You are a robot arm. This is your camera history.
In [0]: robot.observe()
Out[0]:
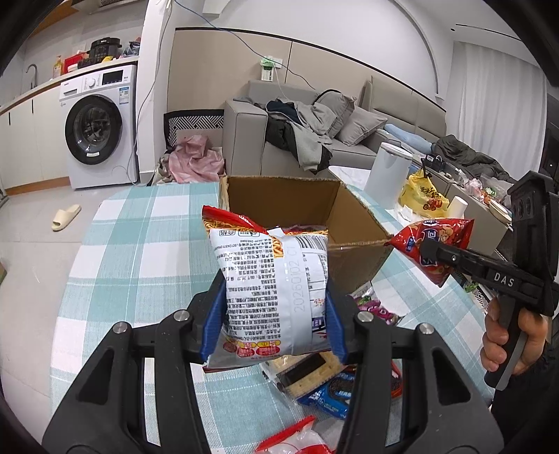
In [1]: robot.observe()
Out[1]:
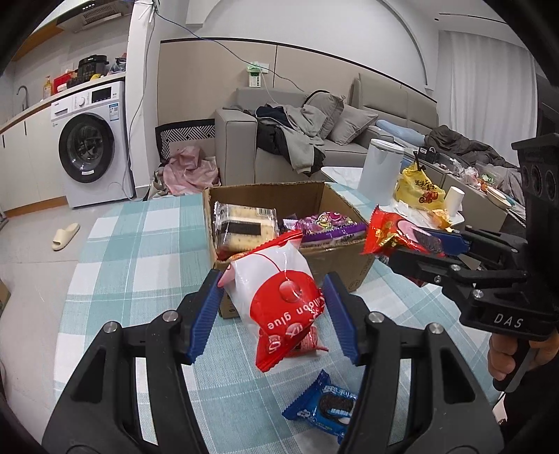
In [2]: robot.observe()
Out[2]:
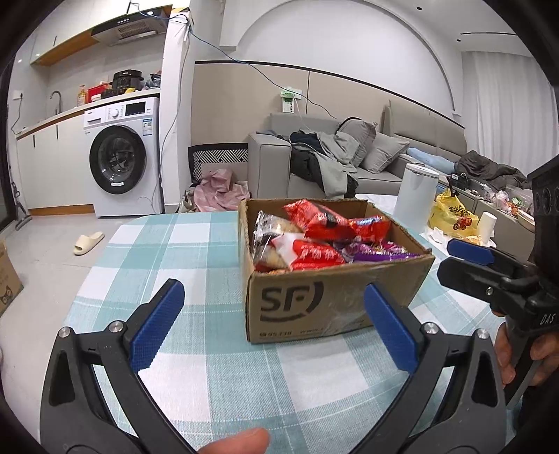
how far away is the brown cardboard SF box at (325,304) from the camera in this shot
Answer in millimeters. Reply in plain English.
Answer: The brown cardboard SF box at (325,304) is at a depth of 179 millimetres.
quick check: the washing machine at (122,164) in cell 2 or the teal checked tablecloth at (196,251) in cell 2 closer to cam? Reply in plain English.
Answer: Measured from the camera, the closer of the washing machine at (122,164) in cell 2 and the teal checked tablecloth at (196,251) in cell 2 is the teal checked tablecloth.
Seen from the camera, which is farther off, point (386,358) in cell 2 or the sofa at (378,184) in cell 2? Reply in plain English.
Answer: Between point (386,358) in cell 2 and the sofa at (378,184) in cell 2, the greater distance from the camera belongs to the sofa at (378,184) in cell 2.
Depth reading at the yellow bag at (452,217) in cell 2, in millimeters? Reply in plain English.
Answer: The yellow bag at (452,217) in cell 2 has a depth from the camera of 626 millimetres.
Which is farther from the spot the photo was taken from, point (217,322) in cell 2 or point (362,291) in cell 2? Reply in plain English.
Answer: Of point (217,322) in cell 2 and point (362,291) in cell 2, the one with the larger depth is point (217,322) in cell 2.
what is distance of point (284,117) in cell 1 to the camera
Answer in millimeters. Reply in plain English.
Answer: The scene depth at point (284,117) in cell 1 is 1413 millimetres.
